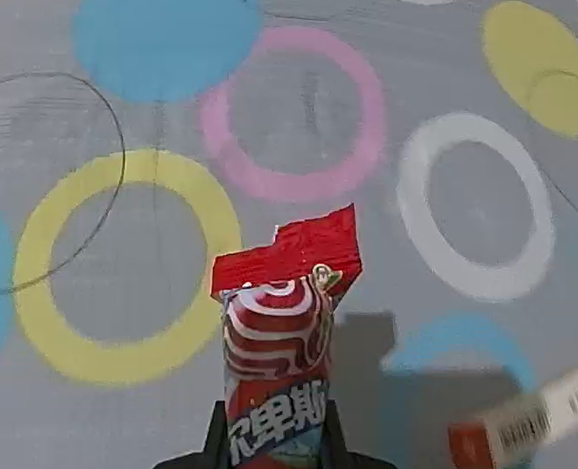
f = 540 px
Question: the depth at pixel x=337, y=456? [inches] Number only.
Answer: 3.7

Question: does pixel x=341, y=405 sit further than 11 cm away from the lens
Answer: Yes

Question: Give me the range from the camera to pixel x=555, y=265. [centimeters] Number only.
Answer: 28.9

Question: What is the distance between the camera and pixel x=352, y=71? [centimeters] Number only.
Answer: 29.4

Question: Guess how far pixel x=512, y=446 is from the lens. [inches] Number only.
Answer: 8.3

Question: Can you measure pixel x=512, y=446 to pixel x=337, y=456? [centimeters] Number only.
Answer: 15.6

